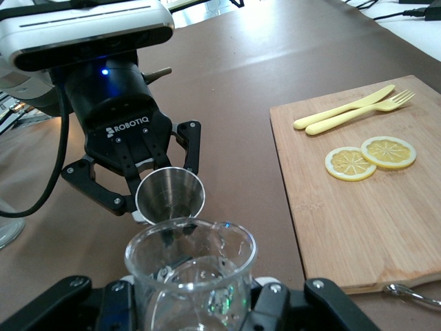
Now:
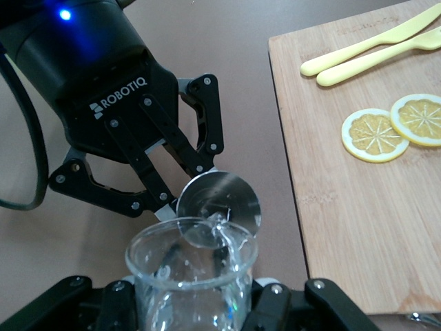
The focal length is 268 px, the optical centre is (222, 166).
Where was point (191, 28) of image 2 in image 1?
[211, 105]
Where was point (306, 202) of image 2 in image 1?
[299, 210]
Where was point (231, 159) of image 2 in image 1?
[238, 188]
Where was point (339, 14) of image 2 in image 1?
[322, 94]
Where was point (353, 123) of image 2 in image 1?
[334, 156]
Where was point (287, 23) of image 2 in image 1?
[284, 101]
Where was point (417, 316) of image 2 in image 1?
[394, 288]
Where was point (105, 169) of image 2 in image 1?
hidden
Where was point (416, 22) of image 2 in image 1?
[375, 95]
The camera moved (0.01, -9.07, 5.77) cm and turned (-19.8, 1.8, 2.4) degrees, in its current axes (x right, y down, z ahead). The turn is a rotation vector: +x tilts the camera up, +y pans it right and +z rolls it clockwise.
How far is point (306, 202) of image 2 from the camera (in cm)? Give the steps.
Same point in image 1: (299, 210)
Lens distortion: small
Without the rotation = (299, 210) rotated by (19.8, -1.8, -2.4) degrees = (290, 113)
Parallax in y = 113 - 202 = -89 px
Pixels from centre = 113 - 166 = -53 px
Depth = (focal length * move down - pixels from centre * move ahead) / parallax = (268 * (-9.07) - (-53) * 5.77) / (-89) = (-2430.76 - (-305.81)) / (-89) = -2124.95 / (-89) = 23.9 cm
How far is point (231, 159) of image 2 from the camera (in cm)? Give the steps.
Same point in image 1: (238, 188)
Lens distortion: small
Without the rotation = (238, 188) rotated by (19.8, -1.8, -2.4) degrees = (229, 93)
Parallax in y = 93 - 159 = -66 px
Pixels from centre = 93 - 166 = -73 px
Depth = (focal length * move down - pixels from centre * move ahead) / parallax = (268 * (-9.07) - (-73) * 5.77) / (-66) = (-2430.76 - (-421.21)) / (-66) = -2009.55 / (-66) = 30.4 cm
